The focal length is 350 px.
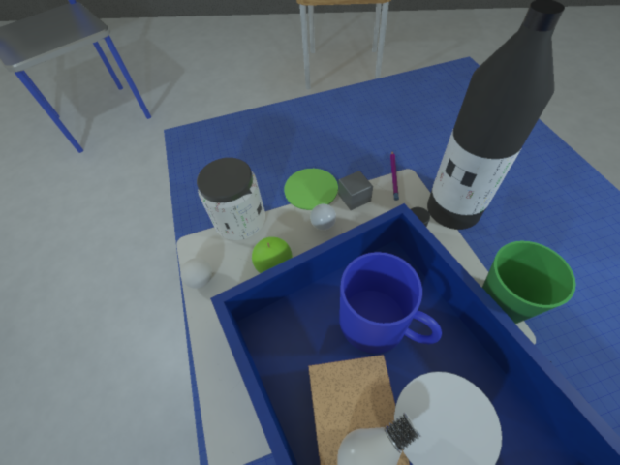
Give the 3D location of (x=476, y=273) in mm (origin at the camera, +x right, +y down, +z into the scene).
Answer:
(248, 61, 517)

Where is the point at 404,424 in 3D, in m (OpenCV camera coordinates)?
(0.089, 0.182, 0.328)

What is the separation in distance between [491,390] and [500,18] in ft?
8.700

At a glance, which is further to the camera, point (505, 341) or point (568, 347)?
point (568, 347)

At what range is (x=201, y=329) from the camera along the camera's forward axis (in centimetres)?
49.1

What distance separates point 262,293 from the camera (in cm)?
46.5

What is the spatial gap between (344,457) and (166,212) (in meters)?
1.383

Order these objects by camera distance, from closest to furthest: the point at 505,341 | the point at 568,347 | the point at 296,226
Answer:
the point at 505,341, the point at 568,347, the point at 296,226

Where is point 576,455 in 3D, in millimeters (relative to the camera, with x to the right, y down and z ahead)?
(292, 244, 378)

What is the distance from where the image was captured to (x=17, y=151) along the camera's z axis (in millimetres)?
1788

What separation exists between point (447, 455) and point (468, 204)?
32.6 cm

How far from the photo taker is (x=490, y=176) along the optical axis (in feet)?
1.510

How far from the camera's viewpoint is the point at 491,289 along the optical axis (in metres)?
0.431

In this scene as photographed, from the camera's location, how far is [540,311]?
0.398 m

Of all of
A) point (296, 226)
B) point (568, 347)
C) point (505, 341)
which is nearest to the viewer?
point (505, 341)

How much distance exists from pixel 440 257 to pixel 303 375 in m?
0.235

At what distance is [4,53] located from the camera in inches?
56.45

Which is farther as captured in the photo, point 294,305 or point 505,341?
point 294,305

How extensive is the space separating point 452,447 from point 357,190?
1.198ft

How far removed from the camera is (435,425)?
351 millimetres

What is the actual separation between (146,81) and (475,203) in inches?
85.84

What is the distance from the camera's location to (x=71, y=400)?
3.574ft

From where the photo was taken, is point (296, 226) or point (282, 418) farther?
point (296, 226)
